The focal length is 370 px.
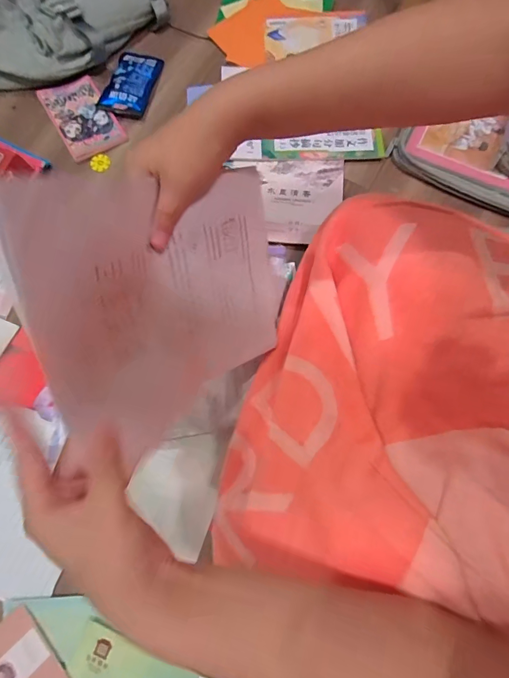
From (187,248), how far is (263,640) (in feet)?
0.972

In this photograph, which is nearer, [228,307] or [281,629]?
[281,629]

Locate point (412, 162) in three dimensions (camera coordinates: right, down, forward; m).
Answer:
(0.247, -0.276, 0.578)

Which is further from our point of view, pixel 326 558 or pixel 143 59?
pixel 143 59

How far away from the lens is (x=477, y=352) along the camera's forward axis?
37.4cm

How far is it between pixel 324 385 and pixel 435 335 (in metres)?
0.126

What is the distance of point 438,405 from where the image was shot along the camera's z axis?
0.396 meters

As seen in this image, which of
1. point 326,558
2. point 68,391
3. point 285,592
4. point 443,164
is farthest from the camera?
point 443,164

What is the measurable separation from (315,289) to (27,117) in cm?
59.9

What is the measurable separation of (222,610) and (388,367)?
0.272 m

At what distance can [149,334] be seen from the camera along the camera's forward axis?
0.304m

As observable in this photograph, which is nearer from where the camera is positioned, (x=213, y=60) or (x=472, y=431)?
(x=472, y=431)

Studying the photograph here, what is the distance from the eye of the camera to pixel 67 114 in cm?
62.3

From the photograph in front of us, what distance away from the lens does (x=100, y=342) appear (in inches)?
9.99

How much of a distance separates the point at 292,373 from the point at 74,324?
254 millimetres

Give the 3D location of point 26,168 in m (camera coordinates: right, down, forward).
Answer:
(-0.350, -0.262, 0.569)

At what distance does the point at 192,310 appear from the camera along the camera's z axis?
348 millimetres

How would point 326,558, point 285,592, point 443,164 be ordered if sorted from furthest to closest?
point 443,164 > point 326,558 > point 285,592

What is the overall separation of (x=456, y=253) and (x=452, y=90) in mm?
160

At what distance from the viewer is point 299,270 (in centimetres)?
45.5

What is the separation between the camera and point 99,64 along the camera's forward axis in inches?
25.41

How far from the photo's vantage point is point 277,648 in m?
0.231

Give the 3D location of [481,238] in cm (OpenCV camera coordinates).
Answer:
(24.6, -10.9, 40.2)
